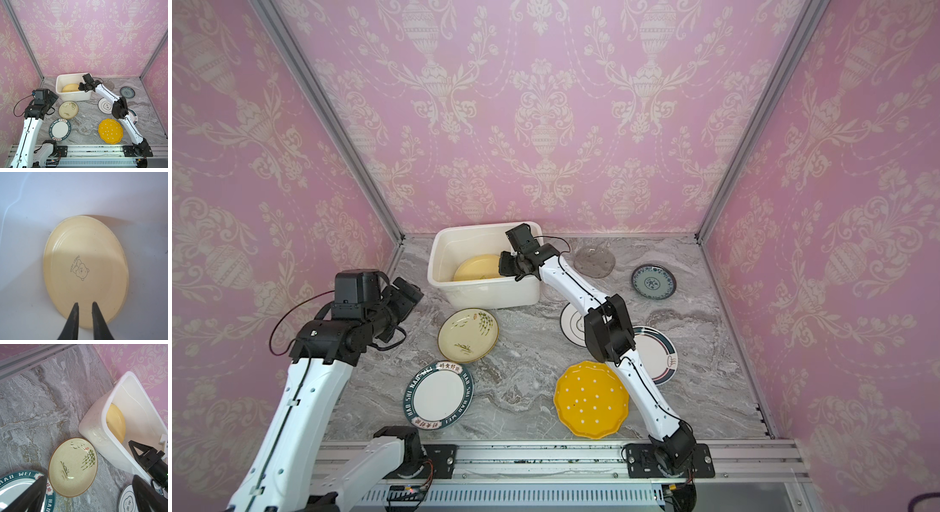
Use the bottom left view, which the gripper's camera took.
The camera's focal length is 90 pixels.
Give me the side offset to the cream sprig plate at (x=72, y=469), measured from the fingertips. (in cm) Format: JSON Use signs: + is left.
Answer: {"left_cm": 5.7}
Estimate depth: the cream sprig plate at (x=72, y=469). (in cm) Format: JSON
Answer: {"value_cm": 33.5}
